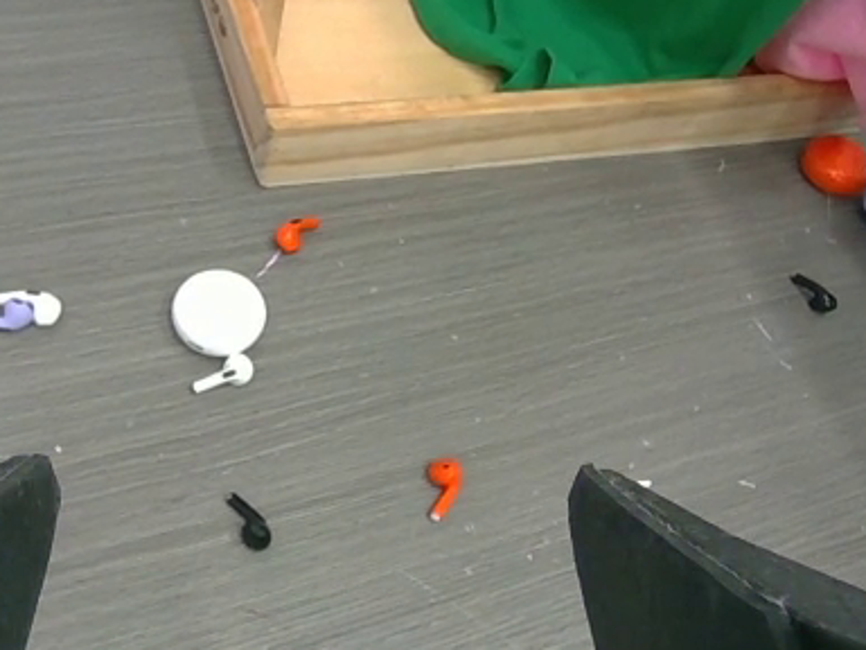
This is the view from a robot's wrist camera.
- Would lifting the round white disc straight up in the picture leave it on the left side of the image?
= yes
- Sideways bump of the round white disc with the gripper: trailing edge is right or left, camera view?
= right
